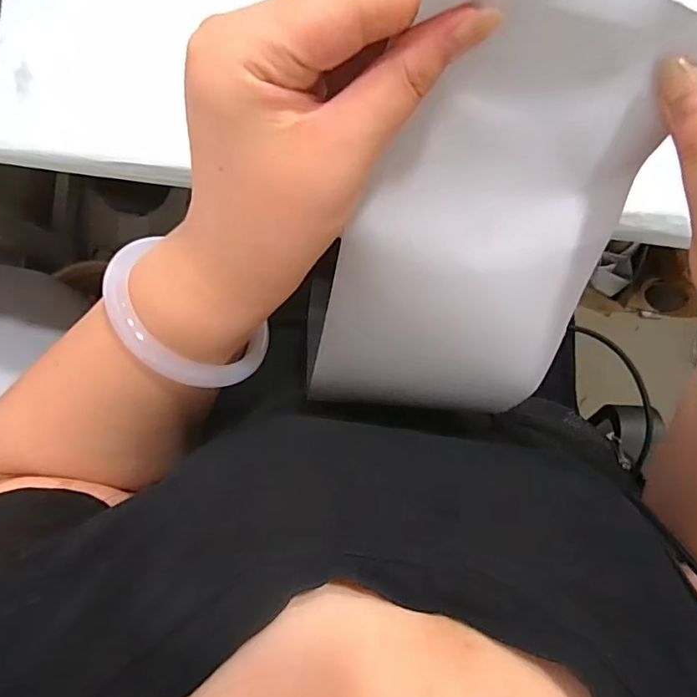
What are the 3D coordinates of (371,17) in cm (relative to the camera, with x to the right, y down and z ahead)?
(0.7, -10.1, 15.3)

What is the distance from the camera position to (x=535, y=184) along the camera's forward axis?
0.709 feet

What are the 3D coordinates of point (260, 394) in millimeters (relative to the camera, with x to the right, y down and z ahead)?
(-79, 41, 468)

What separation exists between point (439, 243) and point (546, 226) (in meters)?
0.050

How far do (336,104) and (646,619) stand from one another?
23.8 centimetres

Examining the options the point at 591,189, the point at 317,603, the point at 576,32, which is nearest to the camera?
the point at 576,32

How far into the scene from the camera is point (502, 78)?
0.186 meters

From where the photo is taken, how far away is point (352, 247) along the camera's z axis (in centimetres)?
24.0

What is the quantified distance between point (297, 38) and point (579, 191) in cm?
13.9

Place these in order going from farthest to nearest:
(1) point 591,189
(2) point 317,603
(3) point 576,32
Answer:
(1) point 591,189 > (2) point 317,603 > (3) point 576,32

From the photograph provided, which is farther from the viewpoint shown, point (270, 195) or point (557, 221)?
point (557, 221)

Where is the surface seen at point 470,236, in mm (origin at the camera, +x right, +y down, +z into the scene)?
(56, -52, 229)

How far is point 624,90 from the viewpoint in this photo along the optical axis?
0.625 feet

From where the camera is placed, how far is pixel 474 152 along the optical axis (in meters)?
0.207

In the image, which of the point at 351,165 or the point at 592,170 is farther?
the point at 592,170

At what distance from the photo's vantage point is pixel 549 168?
212 millimetres

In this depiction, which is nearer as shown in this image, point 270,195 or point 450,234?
point 270,195

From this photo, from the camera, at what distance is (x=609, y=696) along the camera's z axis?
7.27 inches

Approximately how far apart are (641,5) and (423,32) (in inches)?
3.03

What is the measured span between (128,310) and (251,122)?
0.114 metres

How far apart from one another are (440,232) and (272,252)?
0.082 metres

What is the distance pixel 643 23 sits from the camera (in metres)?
0.171

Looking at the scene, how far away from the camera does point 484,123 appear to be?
0.199 metres
